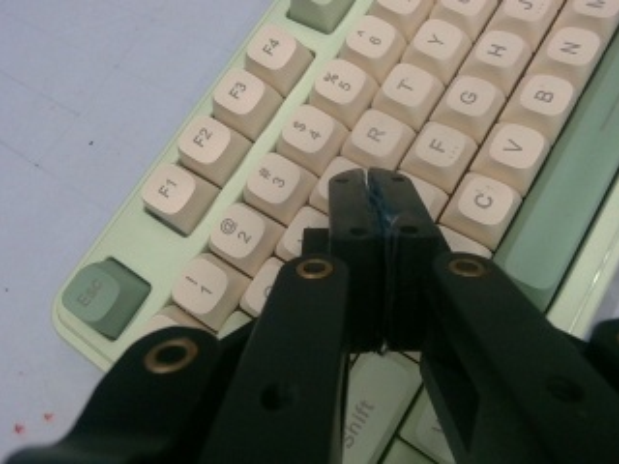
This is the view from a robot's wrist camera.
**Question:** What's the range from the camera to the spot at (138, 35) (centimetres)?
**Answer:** about 21.6 cm

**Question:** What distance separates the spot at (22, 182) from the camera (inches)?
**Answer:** about 8.1 in

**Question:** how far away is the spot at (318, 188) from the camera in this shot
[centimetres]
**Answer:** about 12.5 cm

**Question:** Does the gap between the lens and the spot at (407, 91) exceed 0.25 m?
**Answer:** no

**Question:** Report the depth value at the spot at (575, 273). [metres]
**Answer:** about 0.107 m

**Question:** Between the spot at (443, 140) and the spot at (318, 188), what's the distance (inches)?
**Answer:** about 1.6 in

